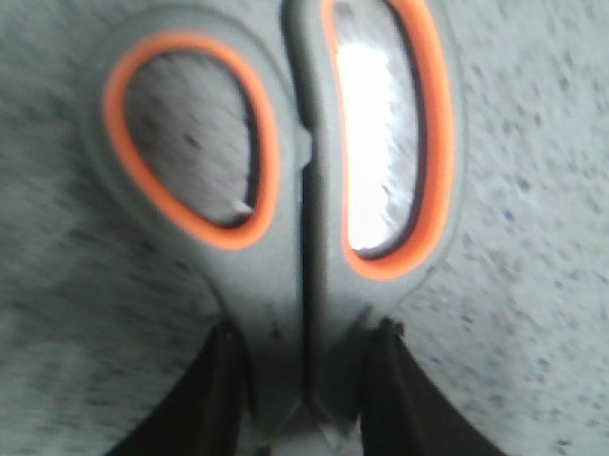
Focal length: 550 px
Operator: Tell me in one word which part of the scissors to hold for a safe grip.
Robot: Handles
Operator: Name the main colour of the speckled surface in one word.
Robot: Grey
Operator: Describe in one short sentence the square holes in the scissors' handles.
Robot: The holes in the scissors' handles are rounded and elongated, not square.
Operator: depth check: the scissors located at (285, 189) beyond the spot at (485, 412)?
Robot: no
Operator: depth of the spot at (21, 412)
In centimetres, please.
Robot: Somewhere near 13.0 cm.
